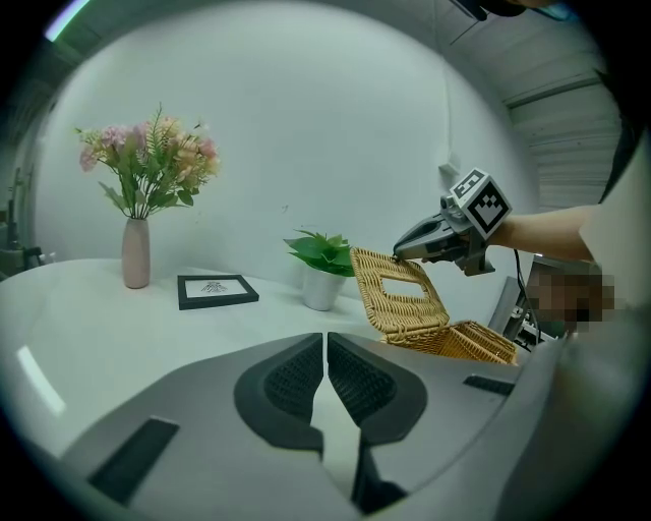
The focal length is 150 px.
**Question:** Which is nearest the camera out of point (321, 267) and point (239, 215)?
**Answer:** point (321, 267)

**Question:** Point (307, 126) or point (208, 336), which one's closer?
**Answer:** point (208, 336)

**Question:** Point (332, 170) — depth?
**Answer:** 40.9cm

**Question:** What's the range from the camera to point (361, 158)?
**Answer:** 41.6cm

**Question:** How far does point (298, 161) lie from the point of view of this shot?
**Answer:** 38.6cm

**Question:** What's the length of the vector from point (298, 161) to point (332, 170)?
**Answer:** 9.9cm

